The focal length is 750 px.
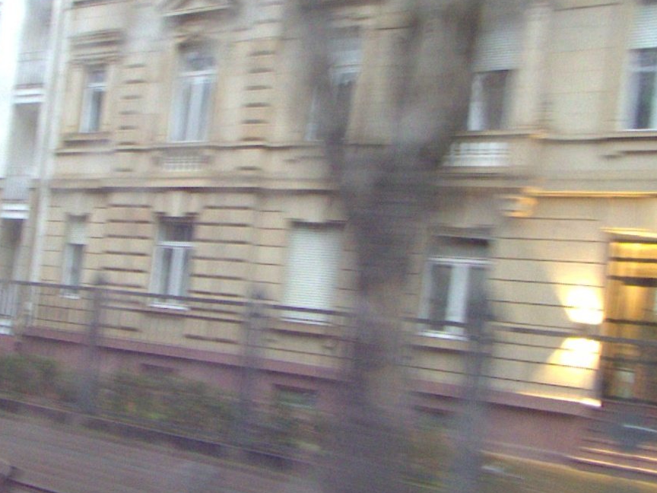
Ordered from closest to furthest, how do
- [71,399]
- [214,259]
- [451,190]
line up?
[451,190] < [71,399] < [214,259]

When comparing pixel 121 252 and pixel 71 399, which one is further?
pixel 121 252

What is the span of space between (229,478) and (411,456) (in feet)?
14.5

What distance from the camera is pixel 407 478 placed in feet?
14.0

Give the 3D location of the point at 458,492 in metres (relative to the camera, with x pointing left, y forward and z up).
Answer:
(-1.37, 8.09, -2.51)

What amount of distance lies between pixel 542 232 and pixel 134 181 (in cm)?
876

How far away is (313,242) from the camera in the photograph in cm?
1597

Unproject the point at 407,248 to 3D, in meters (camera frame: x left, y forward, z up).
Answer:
(-0.43, 4.47, -0.02)

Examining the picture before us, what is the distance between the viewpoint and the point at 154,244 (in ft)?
56.1

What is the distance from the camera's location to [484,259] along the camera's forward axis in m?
14.8

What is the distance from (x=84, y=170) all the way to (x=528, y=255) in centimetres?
1052

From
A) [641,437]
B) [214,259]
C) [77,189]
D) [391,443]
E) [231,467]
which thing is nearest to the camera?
[391,443]

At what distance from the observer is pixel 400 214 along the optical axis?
14.7 ft

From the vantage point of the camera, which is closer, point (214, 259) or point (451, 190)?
point (451, 190)

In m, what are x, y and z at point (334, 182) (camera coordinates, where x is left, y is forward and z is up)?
(-0.02, 4.45, 0.34)

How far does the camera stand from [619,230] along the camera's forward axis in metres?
13.8

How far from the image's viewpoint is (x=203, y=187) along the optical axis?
1654 centimetres

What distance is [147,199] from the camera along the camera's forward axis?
17.2m

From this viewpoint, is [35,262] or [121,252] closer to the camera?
[121,252]

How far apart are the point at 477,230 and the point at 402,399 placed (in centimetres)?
1079

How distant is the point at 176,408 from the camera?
999cm

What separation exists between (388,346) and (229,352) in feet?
38.9

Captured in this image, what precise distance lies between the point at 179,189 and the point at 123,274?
233cm
